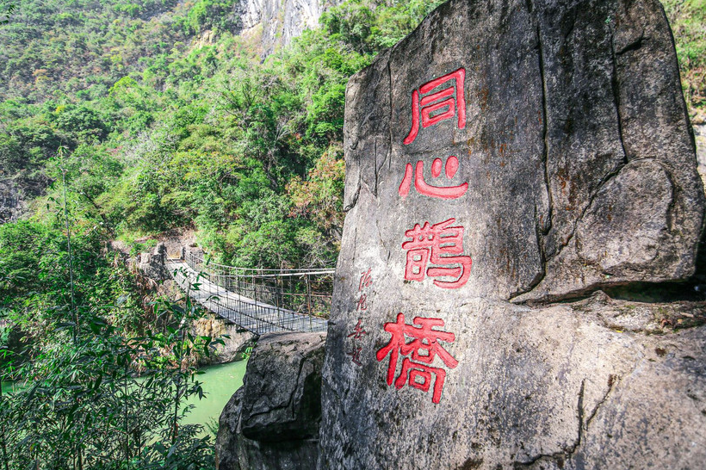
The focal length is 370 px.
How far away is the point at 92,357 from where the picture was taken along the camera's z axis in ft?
7.61

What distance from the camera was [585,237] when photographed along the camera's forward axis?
120cm

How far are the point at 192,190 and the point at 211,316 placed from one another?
5.06 metres

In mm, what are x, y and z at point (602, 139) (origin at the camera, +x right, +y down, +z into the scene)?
(832, -321, 1171)

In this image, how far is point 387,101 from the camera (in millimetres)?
2003

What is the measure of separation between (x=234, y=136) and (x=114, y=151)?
1260 centimetres

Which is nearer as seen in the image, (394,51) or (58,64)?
(394,51)

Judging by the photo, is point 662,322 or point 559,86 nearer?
point 662,322

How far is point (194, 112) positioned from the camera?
12.8m

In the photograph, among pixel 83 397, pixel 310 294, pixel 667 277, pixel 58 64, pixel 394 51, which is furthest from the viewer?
pixel 58 64

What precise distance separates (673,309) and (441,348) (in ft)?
2.56

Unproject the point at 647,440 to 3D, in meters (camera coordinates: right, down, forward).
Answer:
(0.75, 0.52, 0.92)

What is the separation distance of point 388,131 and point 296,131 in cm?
869

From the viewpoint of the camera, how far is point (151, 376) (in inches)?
90.9

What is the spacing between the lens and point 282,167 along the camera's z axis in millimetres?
10509

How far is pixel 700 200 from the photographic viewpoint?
3.34 ft

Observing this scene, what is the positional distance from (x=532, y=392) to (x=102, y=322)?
2.41 m

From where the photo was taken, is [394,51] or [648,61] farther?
[394,51]

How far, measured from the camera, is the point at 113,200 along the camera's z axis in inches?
463

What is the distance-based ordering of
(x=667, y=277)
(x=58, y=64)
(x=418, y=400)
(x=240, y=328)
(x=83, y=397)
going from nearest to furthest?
(x=667, y=277) < (x=418, y=400) < (x=83, y=397) < (x=240, y=328) < (x=58, y=64)

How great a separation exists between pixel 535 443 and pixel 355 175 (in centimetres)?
162

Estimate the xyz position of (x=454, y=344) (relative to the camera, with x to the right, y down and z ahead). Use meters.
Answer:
(0.41, 0.44, 1.47)

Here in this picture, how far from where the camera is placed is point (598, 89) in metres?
1.18
